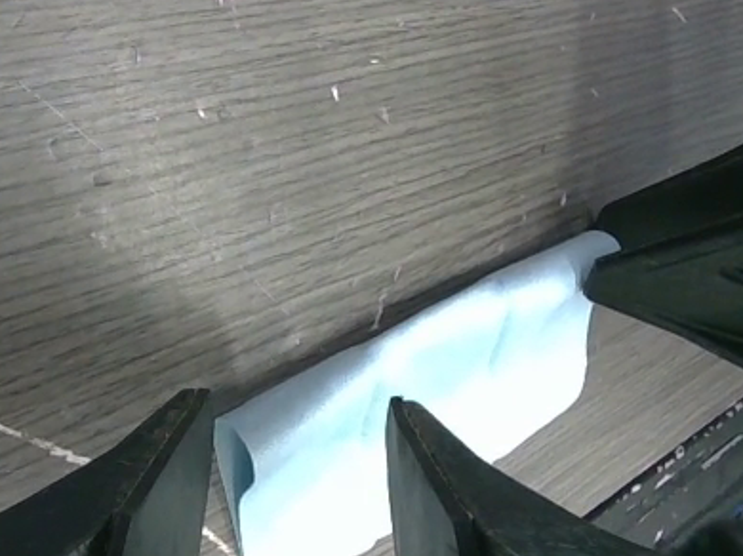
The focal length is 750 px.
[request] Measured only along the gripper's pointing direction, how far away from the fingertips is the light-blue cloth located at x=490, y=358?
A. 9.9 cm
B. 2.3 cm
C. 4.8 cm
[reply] C
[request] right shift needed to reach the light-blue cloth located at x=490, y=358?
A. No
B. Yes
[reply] B
